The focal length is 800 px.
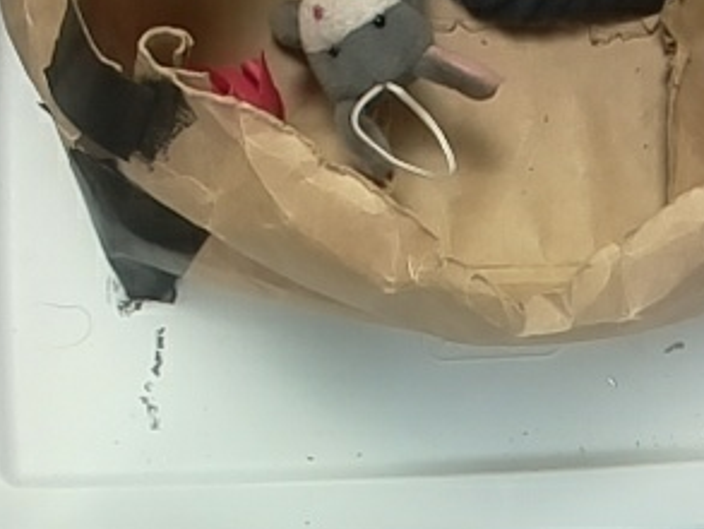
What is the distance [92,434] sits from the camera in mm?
279

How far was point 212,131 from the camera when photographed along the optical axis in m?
0.16

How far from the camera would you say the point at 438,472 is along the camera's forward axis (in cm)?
27.0

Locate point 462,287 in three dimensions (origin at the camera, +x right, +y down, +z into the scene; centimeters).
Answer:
(2.1, 0.4, 14.8)

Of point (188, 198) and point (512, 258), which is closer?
point (188, 198)

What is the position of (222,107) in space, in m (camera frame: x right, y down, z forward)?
(-0.025, -0.031, 0.161)

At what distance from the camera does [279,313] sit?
28.3 cm

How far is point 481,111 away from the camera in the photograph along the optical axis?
290mm

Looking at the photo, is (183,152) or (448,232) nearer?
(183,152)

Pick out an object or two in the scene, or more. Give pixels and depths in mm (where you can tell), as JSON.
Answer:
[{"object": "paper basin", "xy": [472, 272]}, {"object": "white lid", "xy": [498, 429], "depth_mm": 272}, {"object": "gray animal", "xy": [366, 15], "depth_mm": 246}]

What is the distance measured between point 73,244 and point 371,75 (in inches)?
4.90

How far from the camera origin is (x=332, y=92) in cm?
25.6

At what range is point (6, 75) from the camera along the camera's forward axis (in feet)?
0.99

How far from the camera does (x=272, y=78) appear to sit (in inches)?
11.42

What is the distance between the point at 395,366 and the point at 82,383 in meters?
0.11

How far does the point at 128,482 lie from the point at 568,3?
227 mm

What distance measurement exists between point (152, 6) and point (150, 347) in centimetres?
12.3

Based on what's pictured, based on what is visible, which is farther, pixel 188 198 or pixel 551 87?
pixel 551 87
